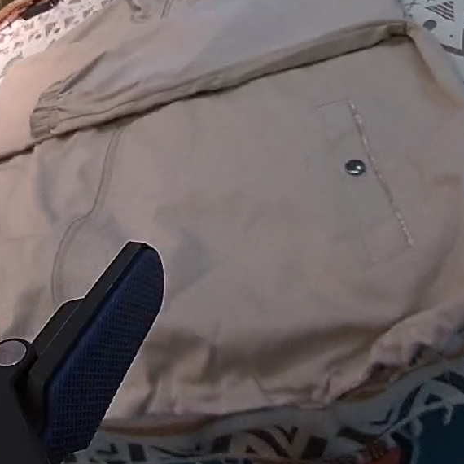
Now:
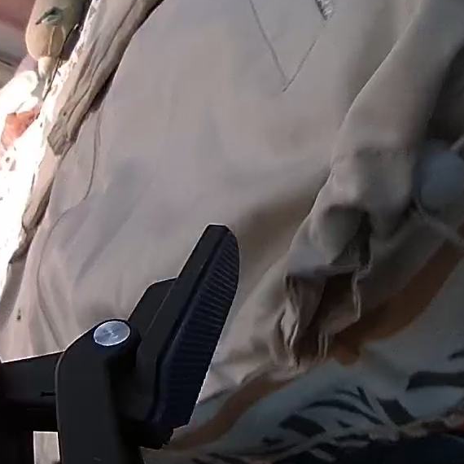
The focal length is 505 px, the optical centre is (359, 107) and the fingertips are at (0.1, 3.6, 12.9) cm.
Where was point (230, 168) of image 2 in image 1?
[318, 294]
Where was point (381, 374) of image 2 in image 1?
[332, 422]
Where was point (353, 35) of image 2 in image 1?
[424, 268]
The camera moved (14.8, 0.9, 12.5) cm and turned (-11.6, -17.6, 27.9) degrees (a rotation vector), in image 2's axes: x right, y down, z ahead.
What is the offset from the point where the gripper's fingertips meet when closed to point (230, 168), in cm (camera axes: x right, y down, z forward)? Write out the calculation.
Match in image 1: (318, 294)
Lens distortion: significant, but it mostly cancels in the depth
With the camera's turn undone = (318, 294) rotated by (11.6, 17.6, -27.9) degrees = (536, 153)
Shift in x = 536 - 230 = 306 px
Pixels from centre = 536 - 359 = 177 px
Depth = (focal length * move right - pixels from centre * move ahead) / shift = (505 * 14.8 - 177 * 12.5) / 306 = (7474 - 2212.5) / 306 = 5261.5 / 306 = 17.2 cm
Right of the camera = (x - centre x) * depth / focal length = (230 - 359) * 17.2 / 505 = -4.4 cm
Down from the camera = (y - centre y) * depth / focal length = (168 - 107) * 17.2 / 505 = 2.1 cm
From the fingertips = (right, down, depth) - fingertips = (-4.4, 2.1, 17.2) - (0.1, 3.6, 12.9) = (-4.5, -1.5, 4.3) cm
Between the fingers? no
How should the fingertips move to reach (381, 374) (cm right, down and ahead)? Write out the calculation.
Match in image 1: (332, 422)
Lens distortion: too large to triangulate
Estimated depth: about 17.8 cm
Right of the camera: about 0.9 cm
Down from the camera: about 10.5 cm
From the fingertips = (right, down, depth) - fingertips = (0.9, 10.5, 17.8) - (0.1, 3.6, 12.9) = (0.8, 6.9, 4.9) cm
Between the fingers? no
